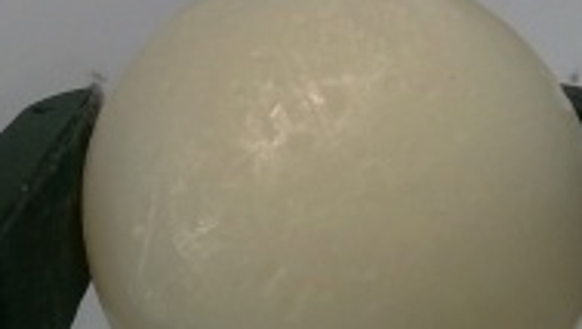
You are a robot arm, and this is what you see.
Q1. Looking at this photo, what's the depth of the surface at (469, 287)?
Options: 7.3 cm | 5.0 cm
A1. 7.3 cm

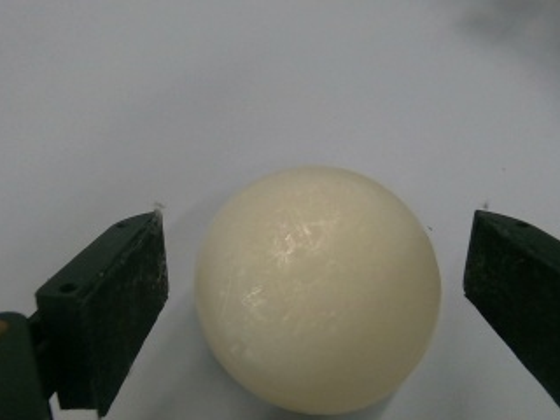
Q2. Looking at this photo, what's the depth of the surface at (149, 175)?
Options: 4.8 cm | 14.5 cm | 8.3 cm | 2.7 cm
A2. 14.5 cm

